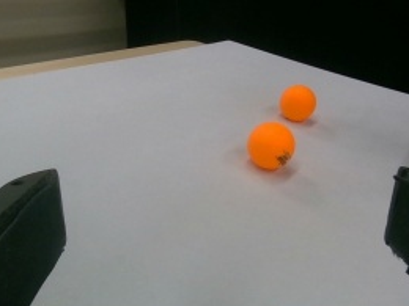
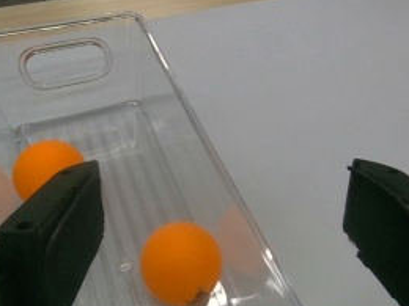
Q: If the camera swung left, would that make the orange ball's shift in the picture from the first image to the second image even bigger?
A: No
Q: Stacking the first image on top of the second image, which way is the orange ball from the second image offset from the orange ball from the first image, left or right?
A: Left
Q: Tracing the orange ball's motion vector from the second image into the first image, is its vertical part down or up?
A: Up
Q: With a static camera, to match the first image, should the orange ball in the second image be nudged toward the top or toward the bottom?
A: Toward the top
